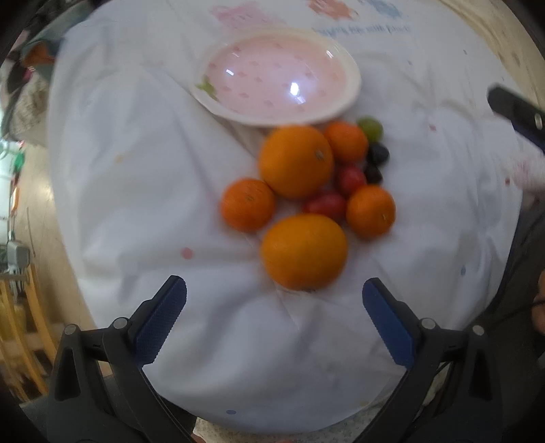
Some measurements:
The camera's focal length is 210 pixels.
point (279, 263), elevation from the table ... 0.9 inches
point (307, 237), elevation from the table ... 1.1 inches
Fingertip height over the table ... 1.0 inches
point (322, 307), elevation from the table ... 0.0 inches
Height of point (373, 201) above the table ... 0.8 inches
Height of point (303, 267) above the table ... 1.1 inches
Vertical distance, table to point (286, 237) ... 0.9 inches
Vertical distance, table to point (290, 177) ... 0.7 inches
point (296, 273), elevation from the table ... 1.0 inches
